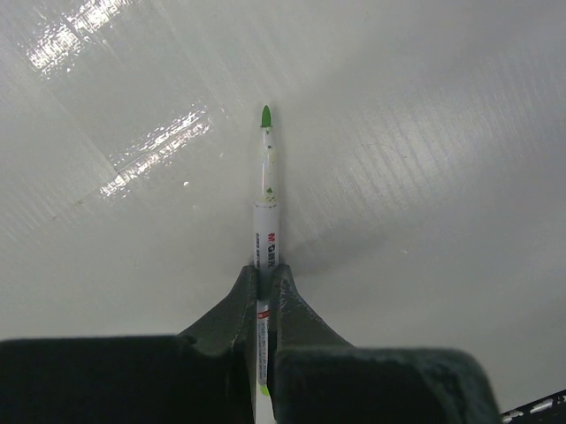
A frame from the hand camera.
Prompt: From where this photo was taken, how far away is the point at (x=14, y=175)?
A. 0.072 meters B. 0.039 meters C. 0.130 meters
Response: C

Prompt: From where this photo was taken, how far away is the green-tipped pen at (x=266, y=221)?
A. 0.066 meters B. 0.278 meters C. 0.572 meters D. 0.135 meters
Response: D

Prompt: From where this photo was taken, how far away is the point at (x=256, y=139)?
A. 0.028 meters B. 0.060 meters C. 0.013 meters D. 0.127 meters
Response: D

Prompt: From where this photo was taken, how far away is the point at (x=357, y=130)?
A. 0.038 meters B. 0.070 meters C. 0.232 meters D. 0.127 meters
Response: D

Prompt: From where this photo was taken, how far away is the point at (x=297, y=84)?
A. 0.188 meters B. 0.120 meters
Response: B

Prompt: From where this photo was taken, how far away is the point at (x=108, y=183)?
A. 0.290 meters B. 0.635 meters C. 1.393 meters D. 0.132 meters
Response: D

